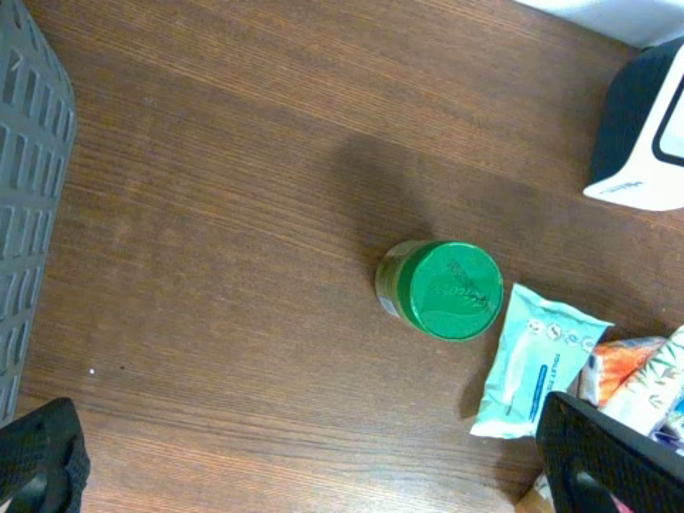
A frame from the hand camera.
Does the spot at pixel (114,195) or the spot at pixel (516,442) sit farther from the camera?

That's the spot at pixel (516,442).

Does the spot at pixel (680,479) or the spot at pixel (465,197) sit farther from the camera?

That's the spot at pixel (465,197).

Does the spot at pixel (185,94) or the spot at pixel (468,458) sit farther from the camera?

That's the spot at pixel (468,458).

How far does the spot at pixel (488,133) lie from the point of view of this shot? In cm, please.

Somewhere near 40.4 cm.

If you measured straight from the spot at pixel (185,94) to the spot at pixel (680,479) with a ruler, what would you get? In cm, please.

Estimated: 36.4 cm.

